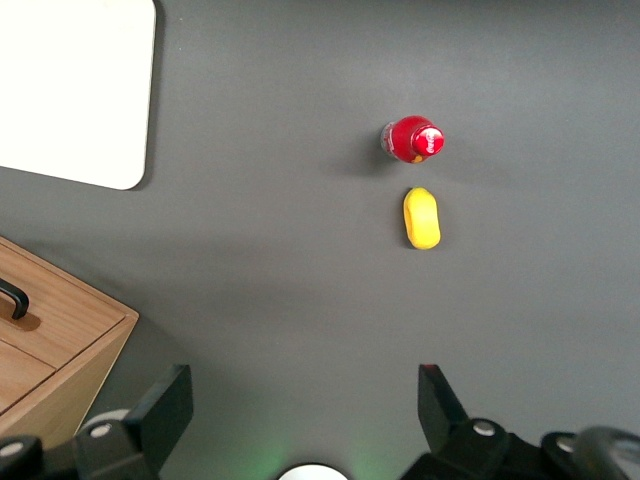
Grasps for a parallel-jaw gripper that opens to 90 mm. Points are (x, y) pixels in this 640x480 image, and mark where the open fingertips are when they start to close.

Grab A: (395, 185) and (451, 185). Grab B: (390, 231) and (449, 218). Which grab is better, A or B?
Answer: B

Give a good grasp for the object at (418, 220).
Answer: [[397, 220], [440, 213]]

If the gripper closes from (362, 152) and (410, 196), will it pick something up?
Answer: No

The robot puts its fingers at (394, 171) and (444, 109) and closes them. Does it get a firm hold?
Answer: Yes

